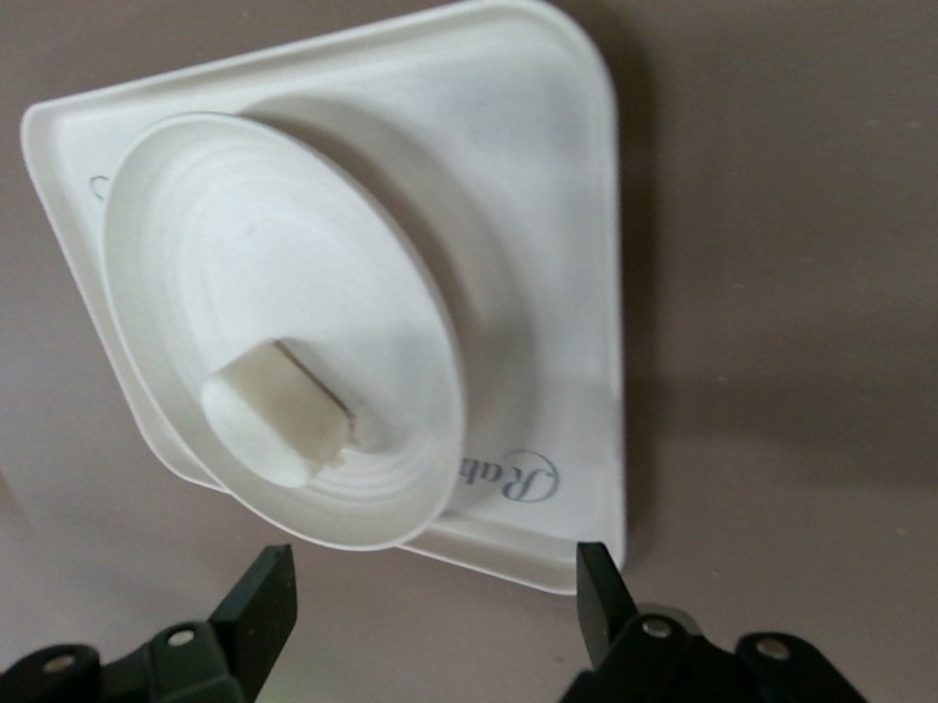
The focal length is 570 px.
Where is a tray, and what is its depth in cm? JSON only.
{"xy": [543, 176], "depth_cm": 17.9}
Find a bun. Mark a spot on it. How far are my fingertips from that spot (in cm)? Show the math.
Where the fingertips would meet: pixel (435, 560), depth: about 16.4 cm
Bun: pixel (280, 413), depth: about 24.4 cm
Ahead = object depth - fingertip depth = 24.4 - 16.4 = 8.0 cm
Right of the fingertips: about -7.2 cm
Down from the fingertips: about -3.4 cm
Straight-line distance = sqrt(ahead^2 + right^2 + down^2) = sqrt(8.0^2 + (-7.2)^2 + (-3.4)^2) = 11.3 cm
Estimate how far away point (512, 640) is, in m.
0.294
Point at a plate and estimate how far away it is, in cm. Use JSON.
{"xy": [235, 235], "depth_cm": 25.3}
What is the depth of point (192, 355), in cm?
30.0
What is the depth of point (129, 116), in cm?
25.7
